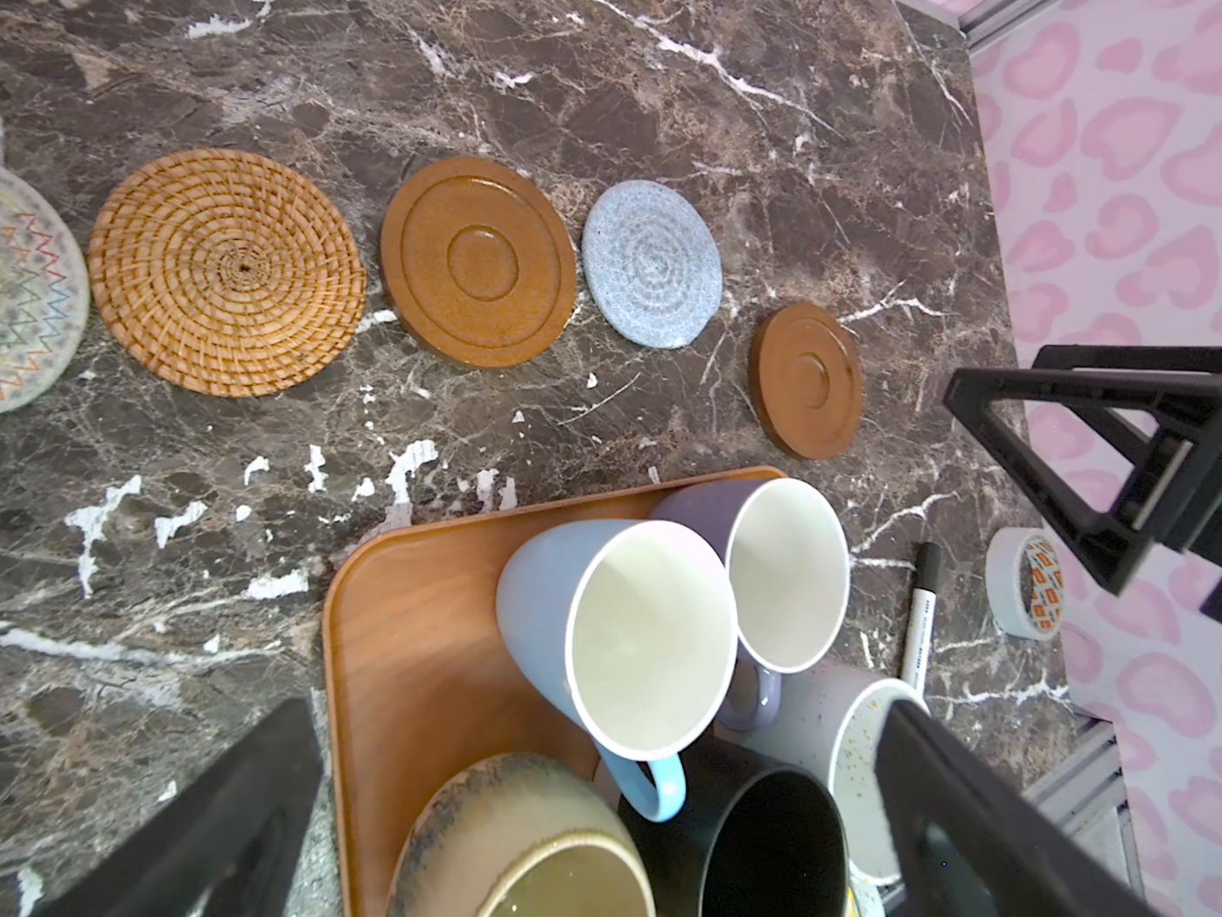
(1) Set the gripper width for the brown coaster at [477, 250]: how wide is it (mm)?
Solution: 107 mm
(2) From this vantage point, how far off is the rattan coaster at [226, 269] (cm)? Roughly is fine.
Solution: 26 cm
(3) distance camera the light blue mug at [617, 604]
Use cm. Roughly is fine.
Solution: 29 cm
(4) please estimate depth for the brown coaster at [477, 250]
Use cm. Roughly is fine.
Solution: 32 cm
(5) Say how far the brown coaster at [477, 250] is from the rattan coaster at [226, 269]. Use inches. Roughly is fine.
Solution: 5 in
